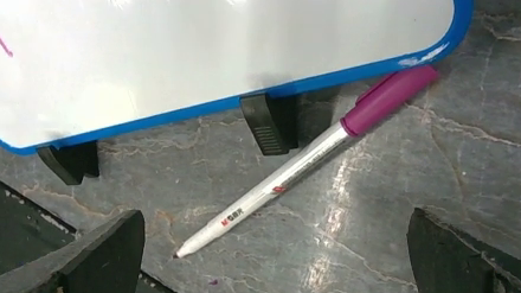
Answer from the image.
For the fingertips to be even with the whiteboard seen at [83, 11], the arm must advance 10.6 cm.
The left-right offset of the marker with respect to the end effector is 4.1 cm to the right.
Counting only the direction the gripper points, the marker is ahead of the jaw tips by 6.3 cm.
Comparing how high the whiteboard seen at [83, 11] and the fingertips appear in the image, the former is higher.
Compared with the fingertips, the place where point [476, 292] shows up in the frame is lower.
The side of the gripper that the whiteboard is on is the left.
